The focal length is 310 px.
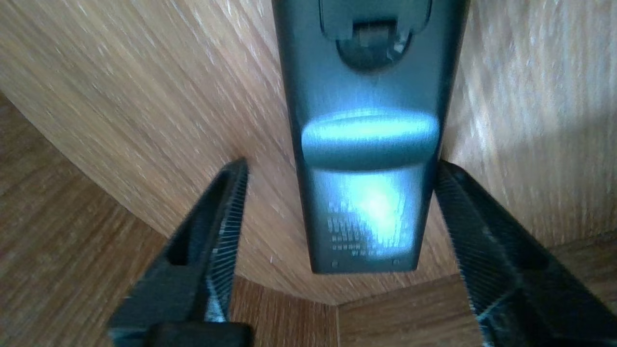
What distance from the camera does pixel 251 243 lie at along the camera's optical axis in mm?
163

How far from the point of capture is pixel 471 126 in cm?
11.2

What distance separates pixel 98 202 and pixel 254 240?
72 millimetres

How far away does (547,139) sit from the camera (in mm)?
113

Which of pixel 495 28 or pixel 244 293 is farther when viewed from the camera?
pixel 244 293

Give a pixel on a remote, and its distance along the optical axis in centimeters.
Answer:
[366,193], 10.9 centimeters

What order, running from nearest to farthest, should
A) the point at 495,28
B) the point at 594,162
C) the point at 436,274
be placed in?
the point at 495,28, the point at 594,162, the point at 436,274

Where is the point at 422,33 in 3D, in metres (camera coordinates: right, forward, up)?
(0.028, 0.076, 0.035)

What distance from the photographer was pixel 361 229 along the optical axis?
0.397ft

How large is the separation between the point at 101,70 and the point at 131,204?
2.52 inches

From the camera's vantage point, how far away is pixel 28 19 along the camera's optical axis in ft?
0.301

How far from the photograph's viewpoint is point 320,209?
11.6 cm

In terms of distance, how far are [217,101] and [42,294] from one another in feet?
0.286

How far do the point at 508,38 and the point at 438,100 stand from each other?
0.031 metres

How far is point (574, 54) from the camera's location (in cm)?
9.3

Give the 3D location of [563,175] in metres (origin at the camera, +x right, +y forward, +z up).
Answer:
(0.102, 0.123, 0.000)

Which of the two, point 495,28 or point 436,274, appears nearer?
point 495,28

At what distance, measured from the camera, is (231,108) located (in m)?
0.109
